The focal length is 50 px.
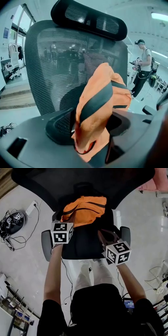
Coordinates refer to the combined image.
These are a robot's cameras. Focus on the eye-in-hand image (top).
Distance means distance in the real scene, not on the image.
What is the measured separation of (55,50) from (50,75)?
78mm

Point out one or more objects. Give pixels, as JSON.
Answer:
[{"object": "person", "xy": [143, 70]}, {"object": "bag", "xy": [97, 111]}]

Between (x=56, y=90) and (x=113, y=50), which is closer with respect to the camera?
(x=56, y=90)

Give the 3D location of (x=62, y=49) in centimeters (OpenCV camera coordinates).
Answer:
(-6.9, -10.9, 13.5)

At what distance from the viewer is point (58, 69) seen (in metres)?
0.14

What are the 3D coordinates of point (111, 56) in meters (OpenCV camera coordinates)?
(0.137, -0.139, 0.208)

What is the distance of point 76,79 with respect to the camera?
164 mm

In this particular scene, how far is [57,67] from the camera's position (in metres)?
0.14

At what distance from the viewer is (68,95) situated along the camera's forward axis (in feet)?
0.53

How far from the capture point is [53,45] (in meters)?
0.12

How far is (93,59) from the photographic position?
179 millimetres

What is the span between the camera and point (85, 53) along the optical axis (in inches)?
6.52

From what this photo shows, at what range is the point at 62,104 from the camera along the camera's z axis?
0.16m

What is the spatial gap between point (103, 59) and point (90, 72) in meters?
0.09

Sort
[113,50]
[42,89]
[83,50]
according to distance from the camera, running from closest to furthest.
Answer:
1. [42,89]
2. [83,50]
3. [113,50]

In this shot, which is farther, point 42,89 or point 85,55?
point 85,55

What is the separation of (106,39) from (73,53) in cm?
19.5
